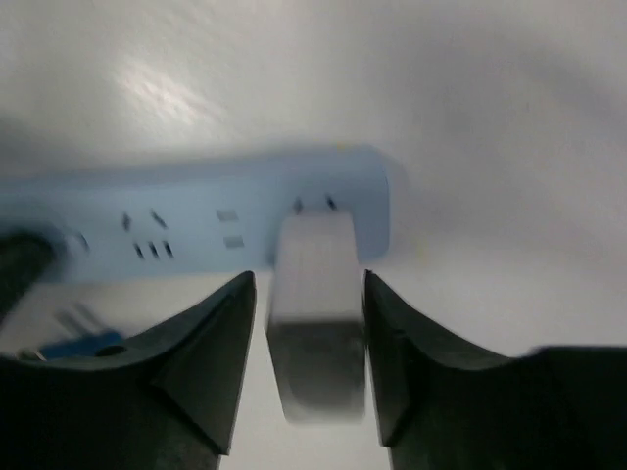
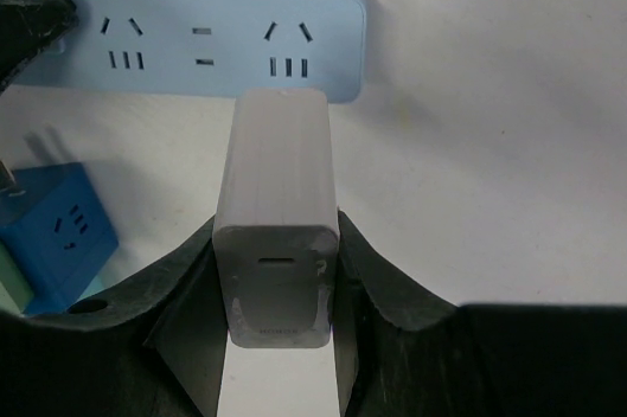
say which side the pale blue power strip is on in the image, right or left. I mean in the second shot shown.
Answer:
Left.
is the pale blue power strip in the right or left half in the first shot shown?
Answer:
Left.
